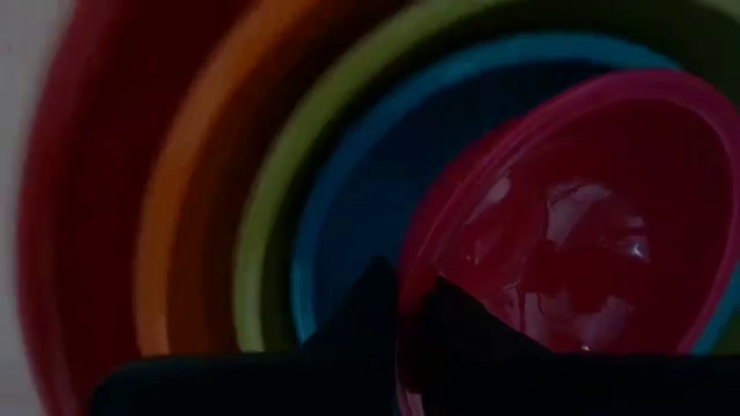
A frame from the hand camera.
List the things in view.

Colourful nested bowls, dark gripper fingers

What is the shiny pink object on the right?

A pink bowl

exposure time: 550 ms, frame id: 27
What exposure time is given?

The exposure time is 550 ms.

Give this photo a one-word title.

Nested

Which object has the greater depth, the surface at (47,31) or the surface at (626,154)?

surface at (47,31)

